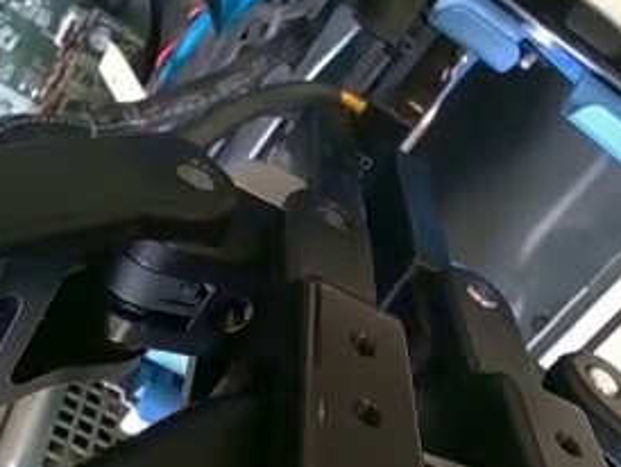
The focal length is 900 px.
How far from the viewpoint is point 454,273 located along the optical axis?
13.3 centimetres

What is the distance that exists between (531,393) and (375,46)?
0.085 metres

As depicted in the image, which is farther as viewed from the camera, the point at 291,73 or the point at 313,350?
the point at 291,73

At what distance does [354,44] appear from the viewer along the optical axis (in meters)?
0.169

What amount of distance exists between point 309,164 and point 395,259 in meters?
0.020

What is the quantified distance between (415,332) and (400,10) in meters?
0.045

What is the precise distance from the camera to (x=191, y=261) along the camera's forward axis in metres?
0.110

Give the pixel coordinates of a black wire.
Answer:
(243,103)

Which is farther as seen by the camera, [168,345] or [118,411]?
[118,411]

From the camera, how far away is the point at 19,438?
269mm

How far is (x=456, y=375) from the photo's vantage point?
0.373 ft

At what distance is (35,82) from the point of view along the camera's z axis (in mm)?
304

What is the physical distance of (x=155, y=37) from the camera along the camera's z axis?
11.67 inches

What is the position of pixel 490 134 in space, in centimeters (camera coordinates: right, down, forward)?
(5.2, -2.8, 25.8)

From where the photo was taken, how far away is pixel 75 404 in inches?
10.74

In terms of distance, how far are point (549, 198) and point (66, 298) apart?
14.1 cm

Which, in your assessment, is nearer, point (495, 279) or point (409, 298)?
point (409, 298)

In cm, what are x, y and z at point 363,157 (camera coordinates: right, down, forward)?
(1.0, -1.4, 16.0)
